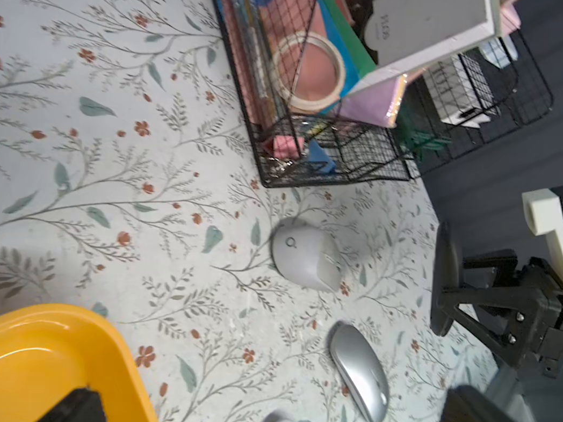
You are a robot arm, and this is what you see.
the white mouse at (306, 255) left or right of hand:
Right
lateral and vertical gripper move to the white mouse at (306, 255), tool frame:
4.4 centimeters to the right, 15.0 centimeters down
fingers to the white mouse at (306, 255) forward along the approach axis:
27.8 centimeters
